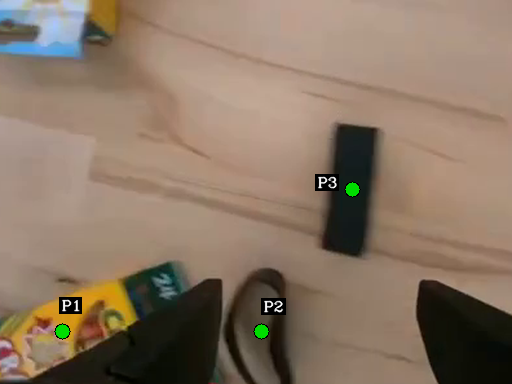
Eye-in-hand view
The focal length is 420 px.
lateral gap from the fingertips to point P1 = left 10.7cm
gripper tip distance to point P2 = 10.1cm
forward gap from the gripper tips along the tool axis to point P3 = 8.8cm
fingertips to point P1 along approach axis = 6.1cm
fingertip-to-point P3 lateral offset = right 2.2cm
